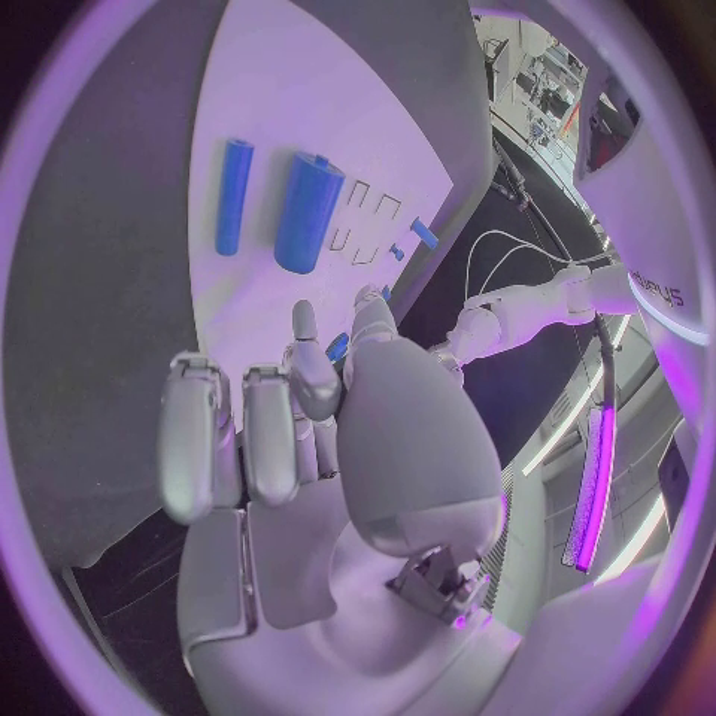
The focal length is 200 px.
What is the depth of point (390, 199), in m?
0.174
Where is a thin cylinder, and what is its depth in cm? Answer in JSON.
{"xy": [234, 194], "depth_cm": 8.1}
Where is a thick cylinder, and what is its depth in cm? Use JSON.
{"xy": [311, 211], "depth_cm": 10.2}
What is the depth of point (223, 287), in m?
0.124
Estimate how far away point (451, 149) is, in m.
0.205
